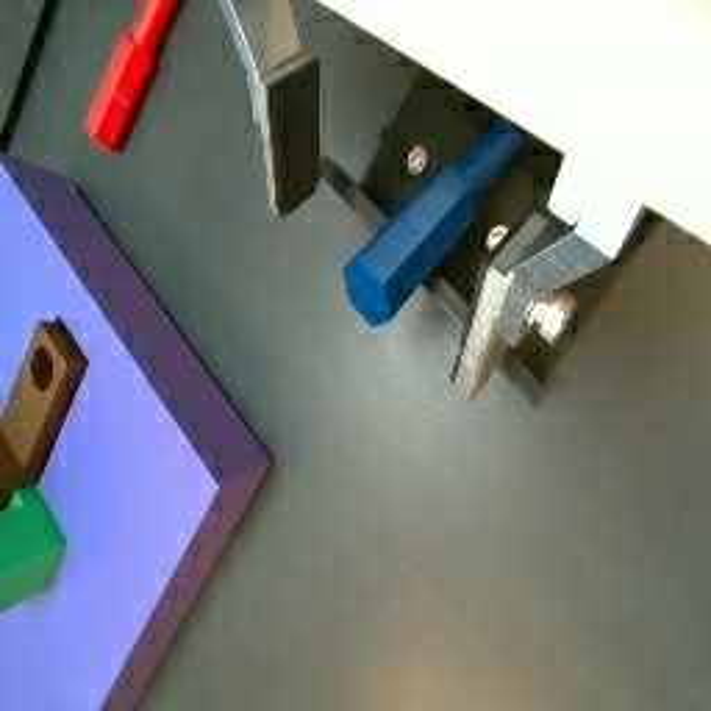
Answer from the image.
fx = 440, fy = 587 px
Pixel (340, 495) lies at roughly 9.8 inches from the camera.
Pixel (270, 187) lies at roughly 6.3 inches from the camera.
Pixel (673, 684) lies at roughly 7.5 inches from the camera.
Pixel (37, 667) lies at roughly 10.5 inches from the camera.
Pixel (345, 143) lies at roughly 9.6 inches from the camera.
